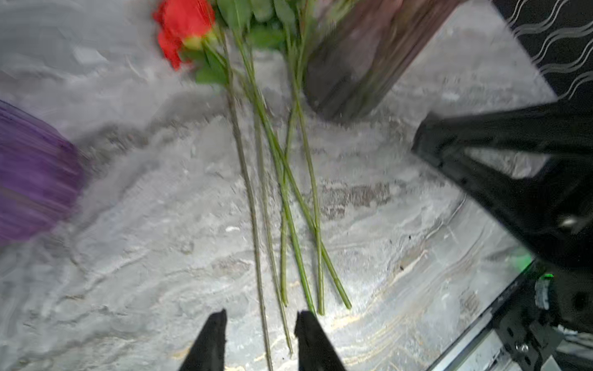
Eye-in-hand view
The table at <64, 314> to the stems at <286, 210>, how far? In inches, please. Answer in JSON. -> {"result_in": 9.3}
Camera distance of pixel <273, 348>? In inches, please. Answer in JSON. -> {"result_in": 11.5}
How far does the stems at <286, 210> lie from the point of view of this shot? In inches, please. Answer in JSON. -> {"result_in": 12.8}
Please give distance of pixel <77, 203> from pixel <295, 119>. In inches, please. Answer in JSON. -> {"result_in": 10.2}
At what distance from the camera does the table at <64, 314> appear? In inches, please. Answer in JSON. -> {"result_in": 9.3}
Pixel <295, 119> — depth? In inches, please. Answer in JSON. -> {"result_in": 14.2}
